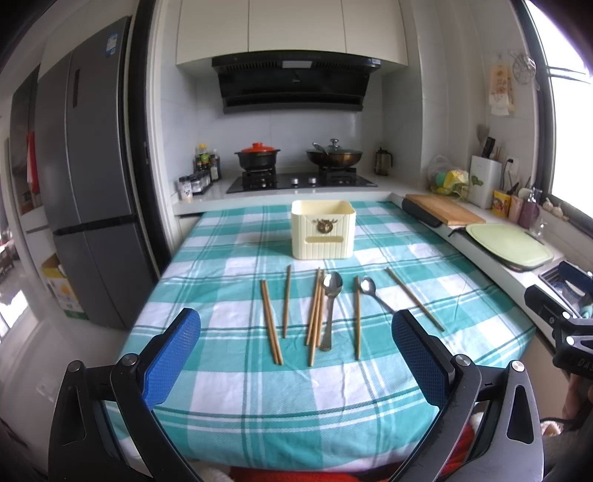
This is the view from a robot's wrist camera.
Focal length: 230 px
1. With the gripper opened to 9cm, will the cream utensil box @ <322, 226> fit between the fingers? (Y/N)
N.
2. Which of the chopstick @ <418, 303> or the grey fridge is the shorter distance from the camera?
The chopstick.
3. Depth estimate for the cream utensil box @ <322, 226>, please.
55.8cm.
4. How far does the camera sit from the small spoon @ <367, 285>?
47.4cm.
